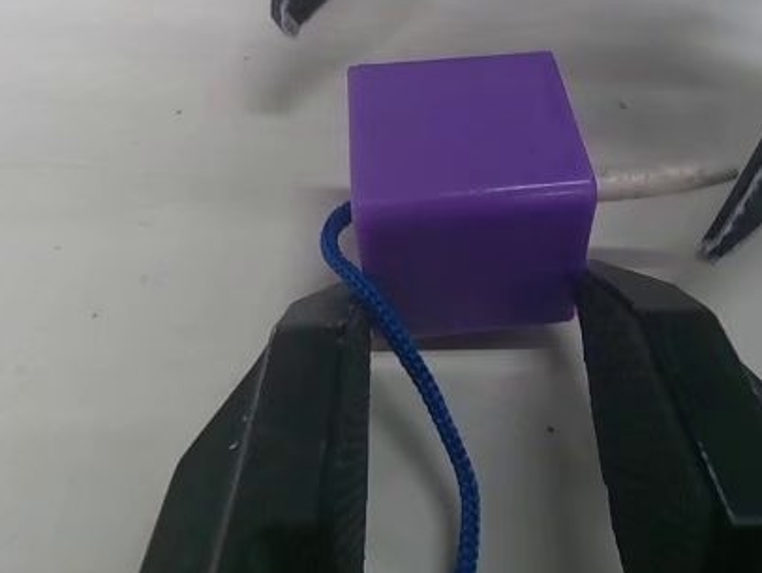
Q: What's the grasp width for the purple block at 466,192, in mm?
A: Best guess: 29mm.
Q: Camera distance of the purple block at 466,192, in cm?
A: The camera is 9.0cm from the purple block at 466,192.
